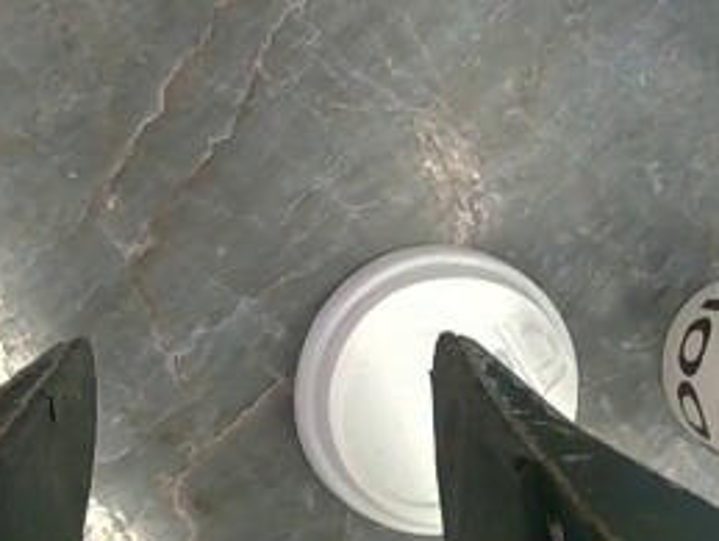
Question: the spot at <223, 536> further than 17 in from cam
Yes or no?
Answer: no

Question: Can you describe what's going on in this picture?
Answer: The camera looks down past two dark gripper fingers at a round white object that looks like a cup lid. At the right edge, part of another pale, rounded object with bold dark lettering is visible. The rest of the view is a veined backdrop with a few bright reflections.

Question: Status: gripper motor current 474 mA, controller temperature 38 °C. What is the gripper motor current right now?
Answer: The gripper motor current is 474 mA.

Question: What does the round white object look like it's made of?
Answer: It looks like it's made of smooth white plastic.

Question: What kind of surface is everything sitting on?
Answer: Things are on a grey, stone-like surface with pale and brownish veins running through it.

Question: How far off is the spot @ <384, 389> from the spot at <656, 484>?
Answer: 9.4 in

